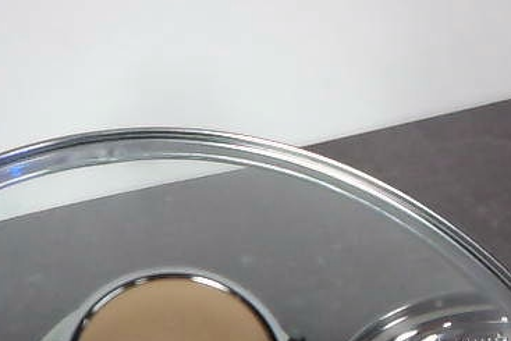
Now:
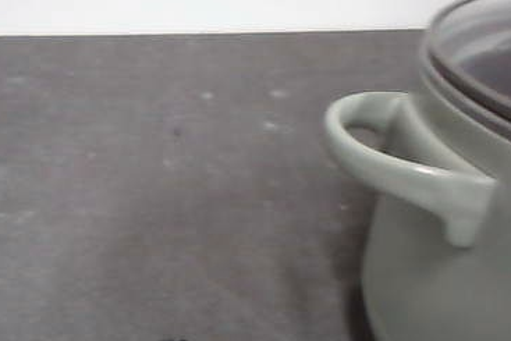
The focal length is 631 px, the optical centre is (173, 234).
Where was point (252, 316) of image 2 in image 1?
out of view
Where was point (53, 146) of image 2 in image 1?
out of view
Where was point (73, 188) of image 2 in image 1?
out of view
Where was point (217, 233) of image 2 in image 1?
out of view
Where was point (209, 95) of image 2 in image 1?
hidden
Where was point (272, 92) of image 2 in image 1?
[241, 259]
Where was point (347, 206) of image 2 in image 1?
out of view
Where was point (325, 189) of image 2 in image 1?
out of view
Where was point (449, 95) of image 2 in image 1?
out of view
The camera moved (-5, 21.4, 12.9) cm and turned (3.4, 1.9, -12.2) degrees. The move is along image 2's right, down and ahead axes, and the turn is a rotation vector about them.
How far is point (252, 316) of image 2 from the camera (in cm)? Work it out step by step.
In image 1: out of view, so can't triangulate
Depth ≈ 32.1 cm
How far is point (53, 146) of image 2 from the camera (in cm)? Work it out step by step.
In image 1: out of view, so can't triangulate
Depth ≈ 49.6 cm
